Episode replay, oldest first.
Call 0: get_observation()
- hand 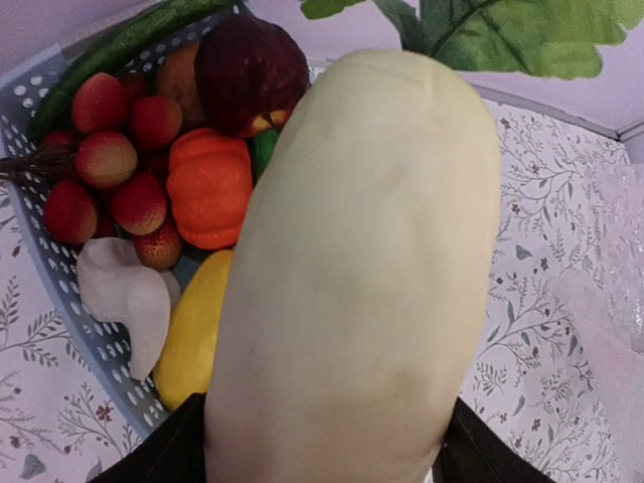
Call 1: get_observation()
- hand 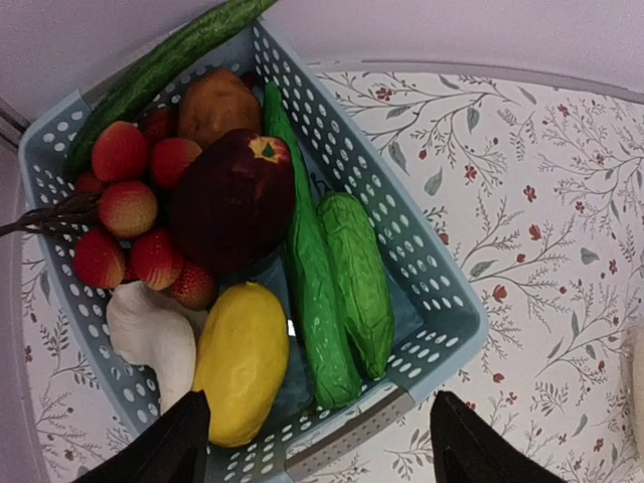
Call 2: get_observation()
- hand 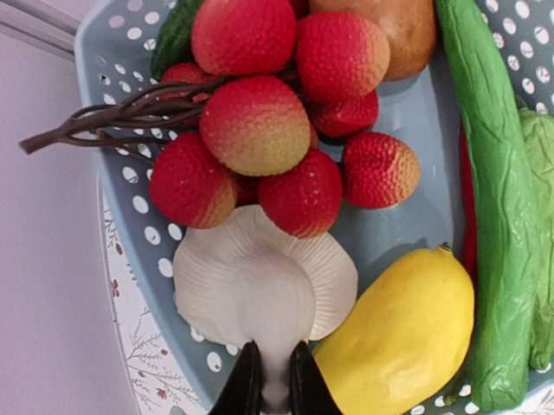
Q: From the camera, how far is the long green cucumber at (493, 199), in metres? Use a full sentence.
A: The depth of the long green cucumber at (493, 199) is 0.098 m.
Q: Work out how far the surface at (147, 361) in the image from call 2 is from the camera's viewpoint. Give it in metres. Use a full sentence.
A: Judging by eye, the surface at (147, 361) in the image from call 2 is 0.212 m from the camera.
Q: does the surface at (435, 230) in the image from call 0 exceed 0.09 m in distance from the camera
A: no
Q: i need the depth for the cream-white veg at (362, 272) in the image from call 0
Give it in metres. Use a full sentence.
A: The camera is separated from the cream-white veg at (362, 272) in the image from call 0 by 0.062 m.
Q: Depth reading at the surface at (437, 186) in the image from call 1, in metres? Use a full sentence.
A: From where the picture was taken, the surface at (437, 186) in the image from call 1 is about 0.288 m away.
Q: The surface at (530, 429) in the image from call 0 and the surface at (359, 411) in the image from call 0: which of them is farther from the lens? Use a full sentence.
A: Of the surface at (530, 429) in the image from call 0 and the surface at (359, 411) in the image from call 0, the camera is farther from the surface at (530, 429) in the image from call 0.
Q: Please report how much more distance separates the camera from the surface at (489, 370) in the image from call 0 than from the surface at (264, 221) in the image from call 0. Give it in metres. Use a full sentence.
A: The surface at (489, 370) in the image from call 0 is more remote from the camera than the surface at (264, 221) in the image from call 0 by 0.240 m.
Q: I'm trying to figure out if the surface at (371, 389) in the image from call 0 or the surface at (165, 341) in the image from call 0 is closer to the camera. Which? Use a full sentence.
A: Checking the surface at (371, 389) in the image from call 0 against the surface at (165, 341) in the image from call 0, the one with less depth is the surface at (371, 389) in the image from call 0.
